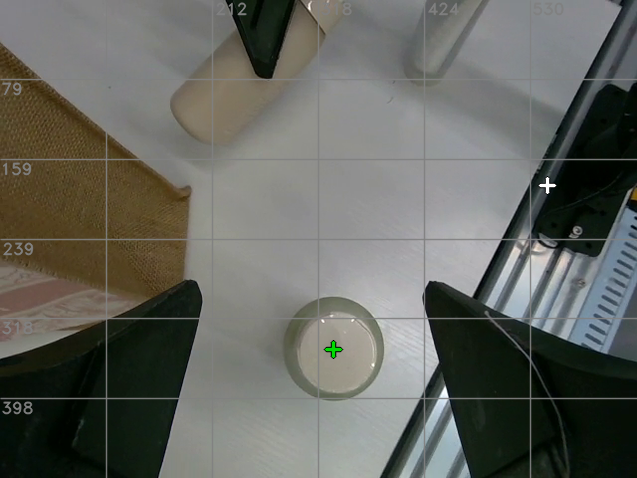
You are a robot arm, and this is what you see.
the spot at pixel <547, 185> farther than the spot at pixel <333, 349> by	8 inches
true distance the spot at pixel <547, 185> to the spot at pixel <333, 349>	13 inches
